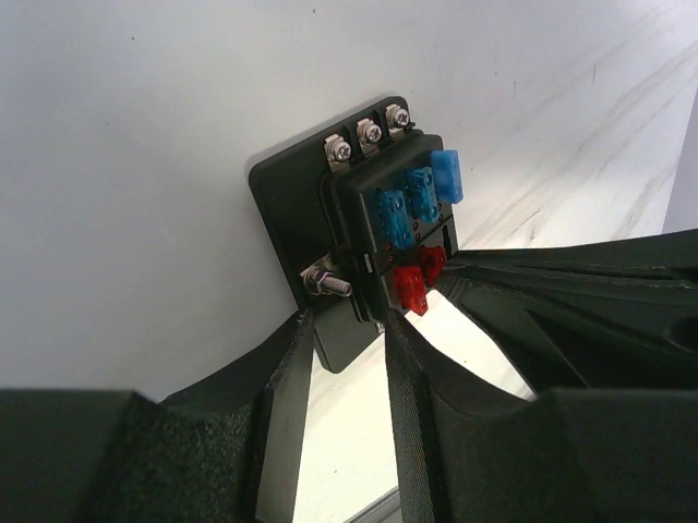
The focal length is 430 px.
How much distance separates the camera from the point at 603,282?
11.2 centimetres

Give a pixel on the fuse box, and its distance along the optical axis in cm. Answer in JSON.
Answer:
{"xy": [289, 201], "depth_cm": 13.2}

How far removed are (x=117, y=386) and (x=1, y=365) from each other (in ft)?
0.086

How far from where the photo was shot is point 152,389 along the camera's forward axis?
0.119m

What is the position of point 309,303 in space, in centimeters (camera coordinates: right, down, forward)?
(-1.4, 1.4, 14.6)

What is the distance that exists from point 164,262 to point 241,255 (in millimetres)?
23

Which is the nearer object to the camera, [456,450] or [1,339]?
[456,450]

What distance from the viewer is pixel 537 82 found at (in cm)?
23.3

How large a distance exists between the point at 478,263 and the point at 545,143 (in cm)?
15.0

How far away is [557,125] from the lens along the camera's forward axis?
26.3 centimetres

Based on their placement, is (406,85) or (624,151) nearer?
(406,85)

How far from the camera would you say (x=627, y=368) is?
0.104 meters

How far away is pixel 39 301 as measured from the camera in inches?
3.78

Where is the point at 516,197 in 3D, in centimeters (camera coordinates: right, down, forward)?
(9.7, -3.8, 24.6)

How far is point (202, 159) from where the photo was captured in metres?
0.115

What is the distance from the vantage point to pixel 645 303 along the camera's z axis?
0.102m

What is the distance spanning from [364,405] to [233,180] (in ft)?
0.386

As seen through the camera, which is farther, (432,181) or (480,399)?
(432,181)
